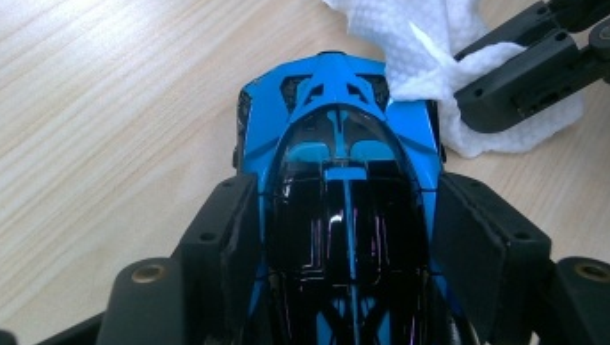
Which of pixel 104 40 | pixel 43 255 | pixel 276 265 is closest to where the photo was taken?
pixel 276 265

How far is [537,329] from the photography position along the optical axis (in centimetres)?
6.4

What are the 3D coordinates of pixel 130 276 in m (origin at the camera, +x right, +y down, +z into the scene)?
(-0.029, 0.018, 0.065)

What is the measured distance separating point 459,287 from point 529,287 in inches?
0.69

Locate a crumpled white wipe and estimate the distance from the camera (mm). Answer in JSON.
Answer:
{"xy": [431, 64], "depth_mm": 131}

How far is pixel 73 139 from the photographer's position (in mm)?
152

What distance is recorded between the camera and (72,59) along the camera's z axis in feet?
0.557

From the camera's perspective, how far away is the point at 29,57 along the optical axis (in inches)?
6.72

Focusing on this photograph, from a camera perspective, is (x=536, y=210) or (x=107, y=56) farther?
(x=107, y=56)

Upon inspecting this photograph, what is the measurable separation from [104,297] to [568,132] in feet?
0.595

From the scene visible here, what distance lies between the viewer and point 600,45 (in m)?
0.108

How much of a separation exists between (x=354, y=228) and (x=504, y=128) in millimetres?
84

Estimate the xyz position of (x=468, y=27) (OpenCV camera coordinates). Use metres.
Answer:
(0.064, -0.057, 0.151)

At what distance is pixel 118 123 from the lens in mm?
155

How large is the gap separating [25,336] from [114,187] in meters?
0.054

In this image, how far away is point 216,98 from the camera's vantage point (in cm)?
16.0

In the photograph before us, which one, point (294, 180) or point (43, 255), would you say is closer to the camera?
point (294, 180)

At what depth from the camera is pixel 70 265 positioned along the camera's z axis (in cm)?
13.1
